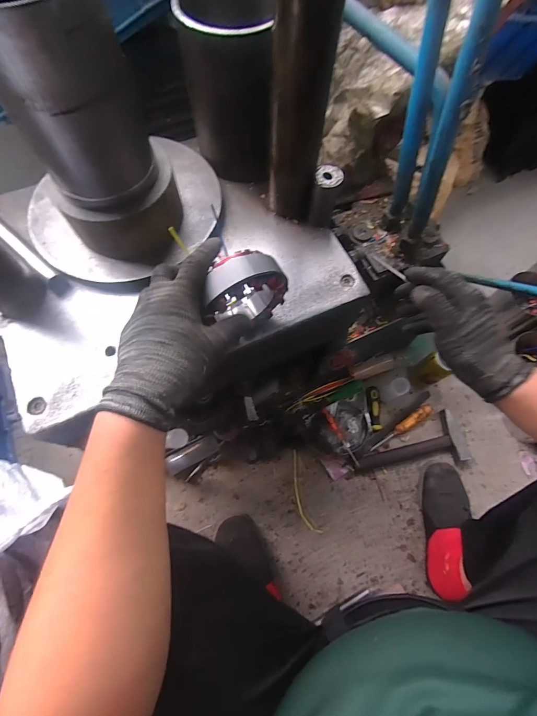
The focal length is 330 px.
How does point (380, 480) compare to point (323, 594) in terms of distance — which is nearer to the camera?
point (323, 594)

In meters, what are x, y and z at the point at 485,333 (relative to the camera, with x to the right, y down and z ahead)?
(0.227, -0.026, 0.349)

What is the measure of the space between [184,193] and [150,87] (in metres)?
0.250

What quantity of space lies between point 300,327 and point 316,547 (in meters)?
0.492

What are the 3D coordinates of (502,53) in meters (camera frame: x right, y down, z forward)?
(0.545, -0.710, 0.779)

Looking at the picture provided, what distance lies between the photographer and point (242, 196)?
50.9cm

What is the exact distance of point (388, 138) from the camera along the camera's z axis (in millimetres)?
630

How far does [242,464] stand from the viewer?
78.3 centimetres

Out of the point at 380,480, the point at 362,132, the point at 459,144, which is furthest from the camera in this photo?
the point at 459,144

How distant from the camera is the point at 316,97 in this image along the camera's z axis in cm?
35.5

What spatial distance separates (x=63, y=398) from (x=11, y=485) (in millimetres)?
118

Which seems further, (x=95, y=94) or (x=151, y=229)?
(x=151, y=229)

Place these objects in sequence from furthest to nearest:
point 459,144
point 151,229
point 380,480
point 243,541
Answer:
point 459,144 → point 380,480 → point 243,541 → point 151,229

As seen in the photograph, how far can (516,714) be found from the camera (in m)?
0.235

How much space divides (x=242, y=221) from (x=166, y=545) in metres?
0.421

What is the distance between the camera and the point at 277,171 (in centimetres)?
44.1

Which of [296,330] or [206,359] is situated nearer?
[206,359]

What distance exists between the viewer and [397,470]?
0.792 metres

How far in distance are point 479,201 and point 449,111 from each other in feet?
2.868

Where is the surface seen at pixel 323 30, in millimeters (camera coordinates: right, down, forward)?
(50, -298, 304)

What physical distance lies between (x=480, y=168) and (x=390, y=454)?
96.2cm

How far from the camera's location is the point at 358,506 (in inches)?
29.94

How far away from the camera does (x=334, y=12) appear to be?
297 mm
